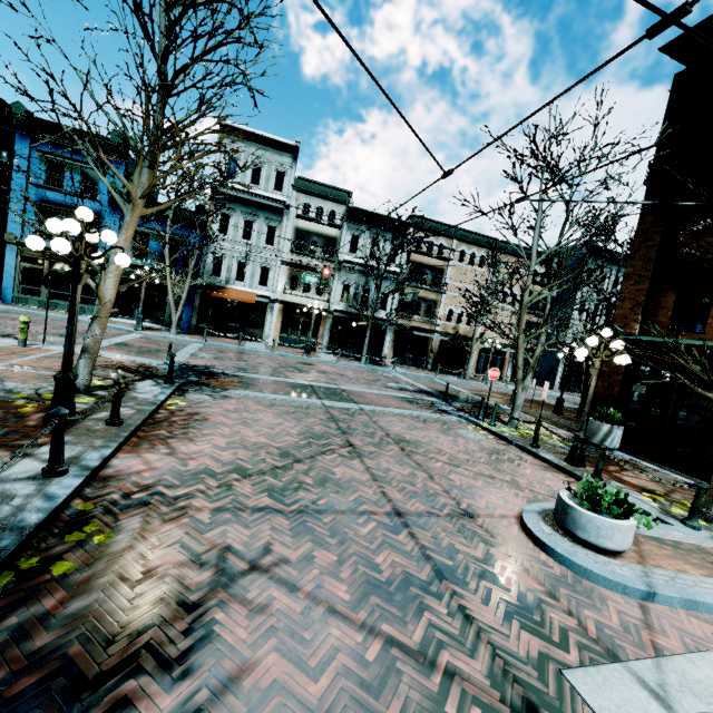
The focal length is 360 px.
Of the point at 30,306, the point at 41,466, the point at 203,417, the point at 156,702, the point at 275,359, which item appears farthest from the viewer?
the point at 30,306

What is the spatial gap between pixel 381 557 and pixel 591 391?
25.5 ft

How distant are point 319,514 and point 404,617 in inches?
74.9

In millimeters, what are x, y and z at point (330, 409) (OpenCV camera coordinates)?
(-822, 1661, 11188)

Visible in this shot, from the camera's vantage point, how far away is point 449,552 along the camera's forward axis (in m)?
4.77

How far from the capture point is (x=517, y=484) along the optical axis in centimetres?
775

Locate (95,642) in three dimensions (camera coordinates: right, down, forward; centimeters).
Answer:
(-201, 220, 274)

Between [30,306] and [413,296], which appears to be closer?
[413,296]

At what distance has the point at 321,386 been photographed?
14734 millimetres

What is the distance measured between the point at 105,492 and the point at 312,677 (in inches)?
141

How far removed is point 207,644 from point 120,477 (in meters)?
3.16

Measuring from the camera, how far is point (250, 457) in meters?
6.58

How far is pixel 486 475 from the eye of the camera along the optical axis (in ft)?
26.0

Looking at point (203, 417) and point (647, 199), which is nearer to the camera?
point (203, 417)

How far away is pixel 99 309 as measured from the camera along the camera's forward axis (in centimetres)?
771

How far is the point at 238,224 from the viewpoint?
82.9ft

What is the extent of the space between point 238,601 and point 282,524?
4.42 feet

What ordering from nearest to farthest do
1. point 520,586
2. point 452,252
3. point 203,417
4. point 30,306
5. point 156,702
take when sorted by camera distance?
point 156,702, point 520,586, point 203,417, point 30,306, point 452,252

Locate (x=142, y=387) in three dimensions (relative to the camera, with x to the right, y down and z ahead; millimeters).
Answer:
(-5588, 798, 9289)

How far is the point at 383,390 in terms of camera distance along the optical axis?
16.5 m

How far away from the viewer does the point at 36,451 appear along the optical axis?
5.09 m

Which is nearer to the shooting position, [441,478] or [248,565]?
[248,565]

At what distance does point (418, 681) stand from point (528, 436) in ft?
34.7
